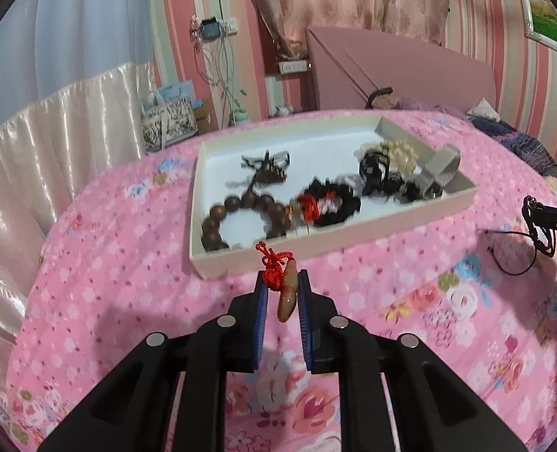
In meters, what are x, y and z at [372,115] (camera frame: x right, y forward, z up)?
(0.170, 0.361, 0.199)

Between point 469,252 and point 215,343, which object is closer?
point 215,343

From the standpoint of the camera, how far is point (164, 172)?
326mm

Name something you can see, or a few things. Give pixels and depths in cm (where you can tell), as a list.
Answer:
- brown wooden bead bracelet (244, 215)
- cream bead bracelet (398, 151)
- red knotted cord (272, 265)
- shallow white tray (222, 265): 18.3 cm
- amber stone pendant (286, 295): 10.2 cm

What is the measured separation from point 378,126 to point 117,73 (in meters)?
0.666

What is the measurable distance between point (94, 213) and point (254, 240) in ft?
0.891

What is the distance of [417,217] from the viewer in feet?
0.661

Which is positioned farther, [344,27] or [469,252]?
[344,27]

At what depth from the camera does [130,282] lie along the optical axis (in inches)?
7.45

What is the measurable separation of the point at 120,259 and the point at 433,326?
0.997ft

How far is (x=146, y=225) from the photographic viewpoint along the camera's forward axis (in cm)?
24.7

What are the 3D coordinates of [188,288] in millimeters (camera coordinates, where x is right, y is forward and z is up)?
(-79, 187, -55)

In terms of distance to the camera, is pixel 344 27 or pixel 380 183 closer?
pixel 380 183

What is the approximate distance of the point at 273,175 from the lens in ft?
0.909

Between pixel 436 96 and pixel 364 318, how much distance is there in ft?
5.471

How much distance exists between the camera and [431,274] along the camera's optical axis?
170 millimetres

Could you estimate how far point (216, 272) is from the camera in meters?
0.188

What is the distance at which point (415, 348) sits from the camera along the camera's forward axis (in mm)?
57
